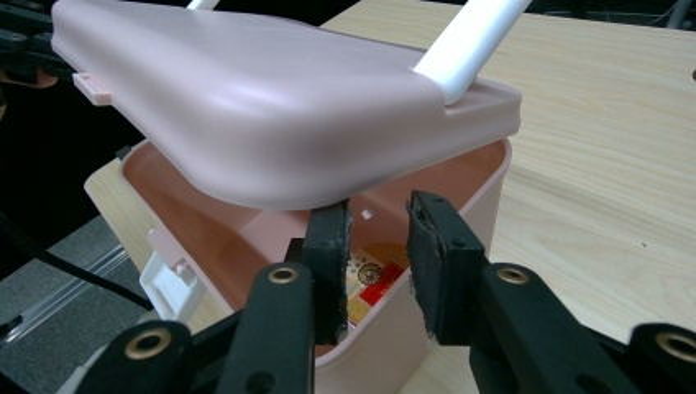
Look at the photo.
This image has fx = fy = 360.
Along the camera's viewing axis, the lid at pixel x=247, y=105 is 2.9 inches out.
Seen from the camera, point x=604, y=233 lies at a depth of 10.6 inches.
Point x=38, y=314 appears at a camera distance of 46.2 inches.
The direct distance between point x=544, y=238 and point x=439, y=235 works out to 9.5 inches.
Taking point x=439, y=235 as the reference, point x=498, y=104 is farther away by 2.7 inches.
